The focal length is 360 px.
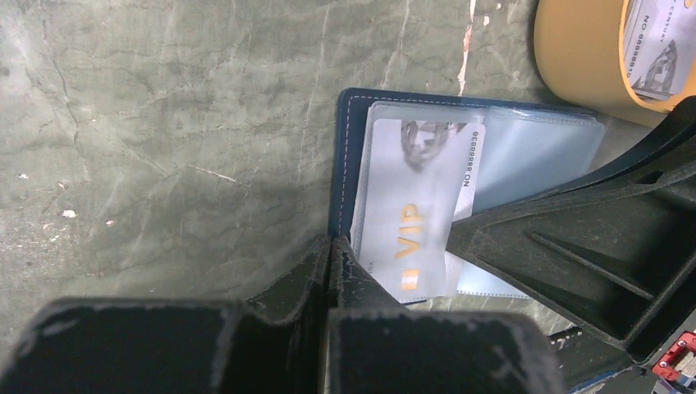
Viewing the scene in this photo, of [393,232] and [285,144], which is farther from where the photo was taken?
[393,232]

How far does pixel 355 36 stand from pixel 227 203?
7.8 cm

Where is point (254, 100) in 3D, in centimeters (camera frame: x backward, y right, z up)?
(-12.3, -3.2, 3.4)

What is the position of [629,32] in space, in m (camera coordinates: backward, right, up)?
(-0.148, 0.119, 0.070)

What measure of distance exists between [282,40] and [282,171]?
4.6 cm

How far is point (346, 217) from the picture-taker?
0.492 ft

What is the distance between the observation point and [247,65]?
4.69 inches

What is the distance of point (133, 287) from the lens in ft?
0.41

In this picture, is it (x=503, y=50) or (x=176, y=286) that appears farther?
(x=503, y=50)

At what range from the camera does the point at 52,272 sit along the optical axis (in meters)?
0.11

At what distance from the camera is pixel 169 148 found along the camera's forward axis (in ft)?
0.38

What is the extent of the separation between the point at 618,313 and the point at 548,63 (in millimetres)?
112

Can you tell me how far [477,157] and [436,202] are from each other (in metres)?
0.03

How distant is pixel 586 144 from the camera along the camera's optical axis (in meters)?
0.18

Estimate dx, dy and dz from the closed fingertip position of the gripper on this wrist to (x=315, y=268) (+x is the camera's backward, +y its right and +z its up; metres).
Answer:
(0.046, -0.003, -0.003)

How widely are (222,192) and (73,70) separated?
0.182ft

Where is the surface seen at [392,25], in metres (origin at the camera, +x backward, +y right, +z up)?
(-0.136, 0.018, 0.067)

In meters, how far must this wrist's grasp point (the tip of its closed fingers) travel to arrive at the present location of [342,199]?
0.02

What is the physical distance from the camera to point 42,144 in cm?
10.2

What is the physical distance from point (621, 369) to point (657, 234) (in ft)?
0.89

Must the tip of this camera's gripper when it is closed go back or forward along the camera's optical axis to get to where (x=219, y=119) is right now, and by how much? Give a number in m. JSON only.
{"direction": "back", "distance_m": 0.029}

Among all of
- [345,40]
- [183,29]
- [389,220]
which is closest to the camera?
[183,29]

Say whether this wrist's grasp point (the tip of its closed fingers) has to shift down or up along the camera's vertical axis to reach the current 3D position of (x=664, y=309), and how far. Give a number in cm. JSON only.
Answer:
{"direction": "down", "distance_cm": 2.3}

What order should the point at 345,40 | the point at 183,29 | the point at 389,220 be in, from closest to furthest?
the point at 183,29, the point at 345,40, the point at 389,220

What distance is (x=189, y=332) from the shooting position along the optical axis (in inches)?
1.26

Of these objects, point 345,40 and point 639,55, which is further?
point 639,55

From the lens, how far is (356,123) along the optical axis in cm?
13.9
